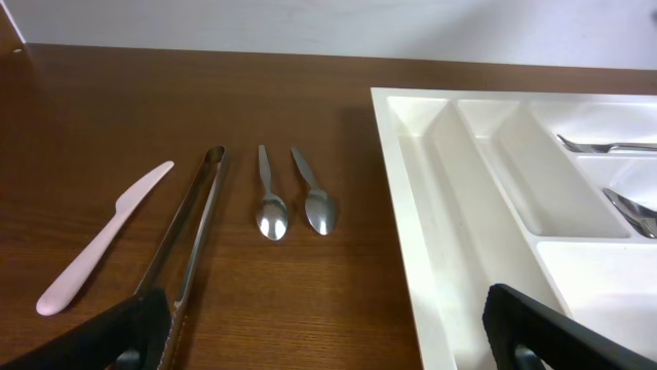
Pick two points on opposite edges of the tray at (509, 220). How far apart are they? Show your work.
Actual span ≈ 17.6 cm
Edge pixels: (398, 229), (632, 229)
Span in pixels = 632 - 398 = 234 px
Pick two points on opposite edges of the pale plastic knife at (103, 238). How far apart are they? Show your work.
Actual span ≈ 16.7 cm
Edge pixels: (43, 315), (162, 163)
Span in pixels = √((162 - 43)² + (315 - 163)²) = 193 px
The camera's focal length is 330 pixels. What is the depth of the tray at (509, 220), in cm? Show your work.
Depth = focal length × actual span / span in pixels = 330 × 17.6 / 234 = 24.8 cm
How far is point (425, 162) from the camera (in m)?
0.37
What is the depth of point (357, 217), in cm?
30.9
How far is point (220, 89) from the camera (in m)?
0.48
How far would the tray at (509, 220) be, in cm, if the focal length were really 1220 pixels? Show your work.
Depth = focal length × actual span / span in pixels = 1220 × 17.6 / 234 = 91.8 cm
